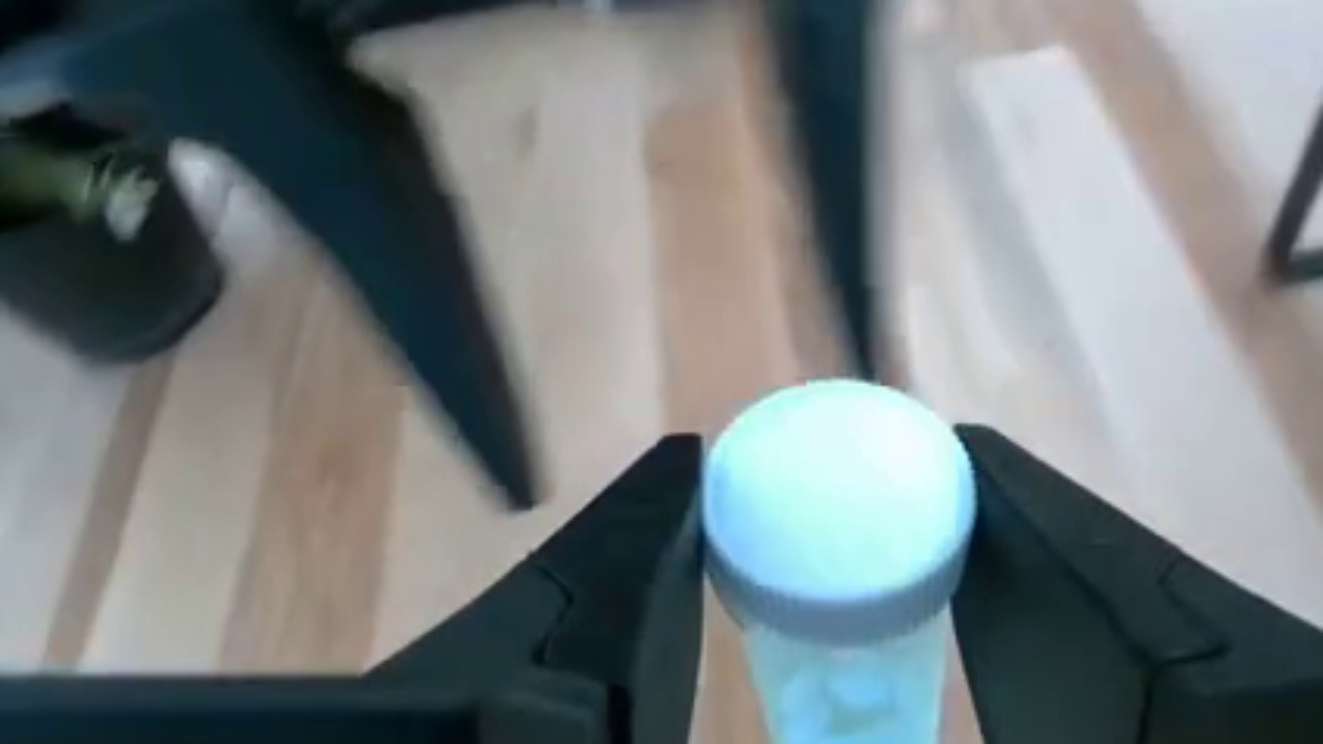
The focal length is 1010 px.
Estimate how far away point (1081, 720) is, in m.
0.072
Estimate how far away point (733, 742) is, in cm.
25.2
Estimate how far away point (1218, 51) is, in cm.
39.0
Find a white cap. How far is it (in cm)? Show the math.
Location: (842, 480)
Edge pixels: (840, 381), (840, 639)
Size in pixels = 639 - 381 = 258 px
Physical size ≈ 2.5 cm
Distance from the camera = focal length × physical size / size in pixels = 1010 × 2.5 / 258 = 9.8 cm
